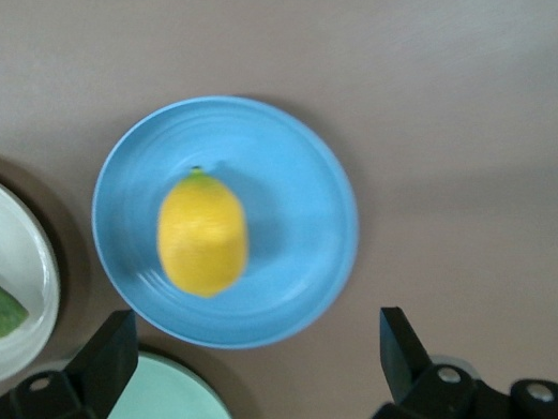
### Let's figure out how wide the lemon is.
6.0cm

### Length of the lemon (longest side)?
8.8cm

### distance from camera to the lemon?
27.4cm

